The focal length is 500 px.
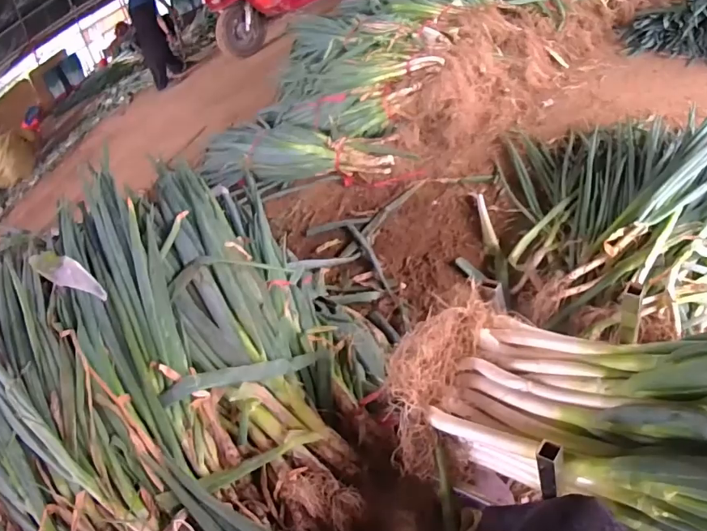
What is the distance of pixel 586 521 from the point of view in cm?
42.4

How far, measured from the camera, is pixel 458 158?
68.79 inches

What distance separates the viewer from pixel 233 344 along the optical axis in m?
0.895

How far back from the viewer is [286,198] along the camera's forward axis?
190.6 centimetres

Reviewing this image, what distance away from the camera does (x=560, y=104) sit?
6.136 ft

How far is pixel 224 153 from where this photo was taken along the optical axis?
2080 mm

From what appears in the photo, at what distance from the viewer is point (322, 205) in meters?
1.780

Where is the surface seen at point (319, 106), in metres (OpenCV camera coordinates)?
(-0.161, -0.628, 1.936)

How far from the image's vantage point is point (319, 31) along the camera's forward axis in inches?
82.59

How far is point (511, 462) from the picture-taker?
67.5 centimetres
